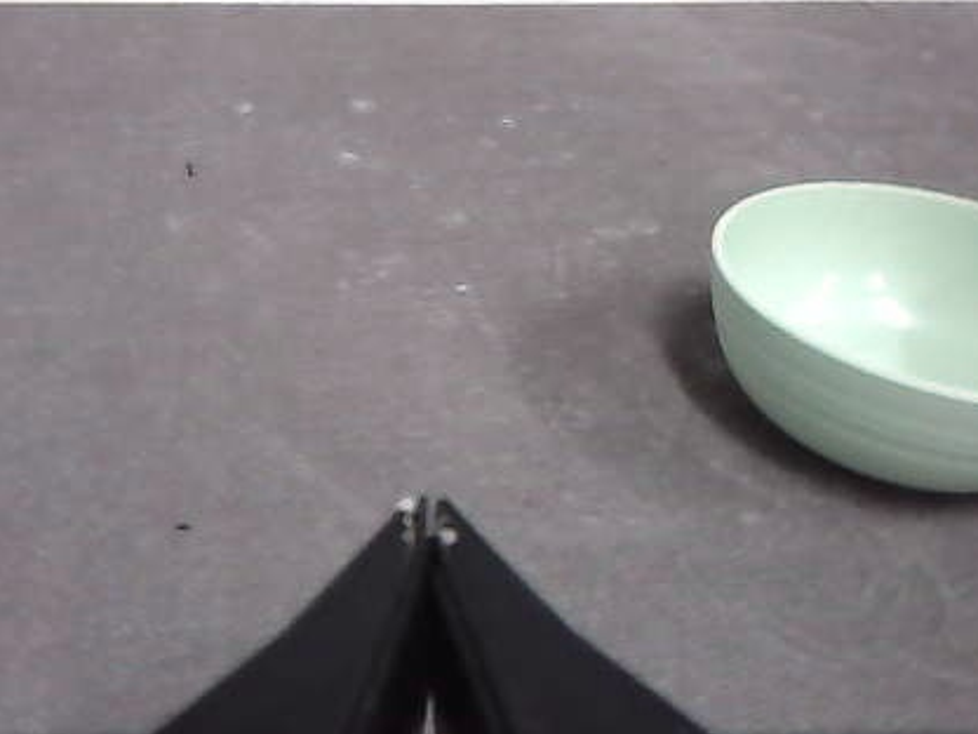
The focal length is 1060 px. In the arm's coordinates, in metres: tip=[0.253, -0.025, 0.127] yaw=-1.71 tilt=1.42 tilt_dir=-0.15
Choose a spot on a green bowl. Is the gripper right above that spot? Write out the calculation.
Green bowl: at (939, 342)
Spot straight below the gripper: below the image
Offset right in the image ≈ 0.189 m
Offset up in the image ≈ 0.229 m
Image right, in the arm's axes = (cos(yaw), sin(yaw)) = (cos(-1.71), sin(-1.71)) = (-0.139, -0.990)
Image up, in the arm's axes = (-sin(yaw), cos(yaw)) = (0.990, -0.139)
Move = offset right × image right + offset up × image up = 0.189 × (-0.139, -0.990) + 0.229 × (0.990, -0.139) = (0.200, -0.219) m
Goal = tip + move = (0.253, -0.025) + (0.200, -0.219) = (0.453, -0.244) m
Length of the move = √(0.200² + (-0.219)²) = 0.297 m
Lined up (within 0.02 m)? 0.297 ≥ 0.02, so no
